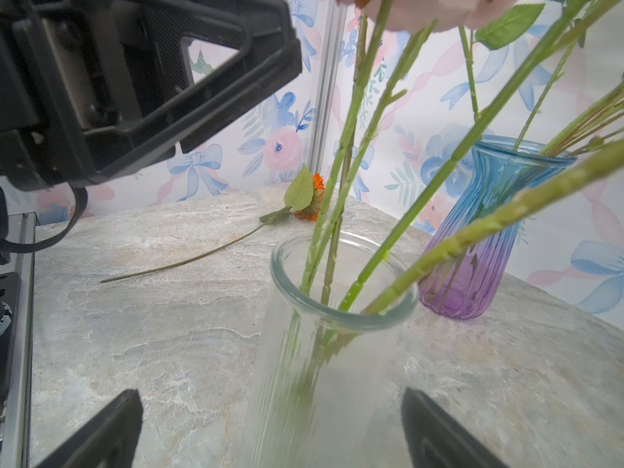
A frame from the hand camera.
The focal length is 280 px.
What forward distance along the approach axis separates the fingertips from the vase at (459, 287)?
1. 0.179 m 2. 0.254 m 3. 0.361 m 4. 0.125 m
2
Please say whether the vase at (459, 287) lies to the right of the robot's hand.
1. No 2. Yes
2
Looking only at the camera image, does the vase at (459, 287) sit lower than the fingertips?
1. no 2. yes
1
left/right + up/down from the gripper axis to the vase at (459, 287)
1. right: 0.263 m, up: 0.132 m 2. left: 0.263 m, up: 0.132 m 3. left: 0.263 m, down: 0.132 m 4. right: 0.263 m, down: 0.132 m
4
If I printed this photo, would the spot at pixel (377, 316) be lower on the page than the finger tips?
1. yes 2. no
2
